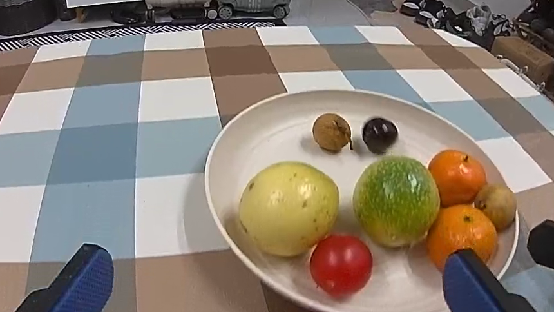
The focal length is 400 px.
If I put my fingers on the right side of the yellow fruit located at (497, 202), from the camera's view, are they between the yellow fruit located at (497, 202) and the green fruit located at (397, 193)? Answer: No.
In a mirrored, selfie-style preview of this shot, which way from the yellow fruit located at (497, 202) is the green fruit located at (397, 193): right or left? Answer: Right.
